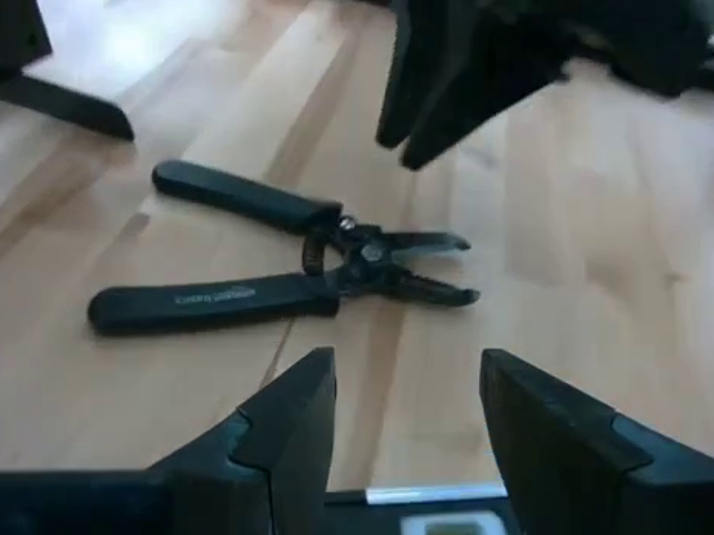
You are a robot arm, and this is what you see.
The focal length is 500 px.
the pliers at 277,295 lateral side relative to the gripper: left
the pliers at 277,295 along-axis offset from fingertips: 9 cm
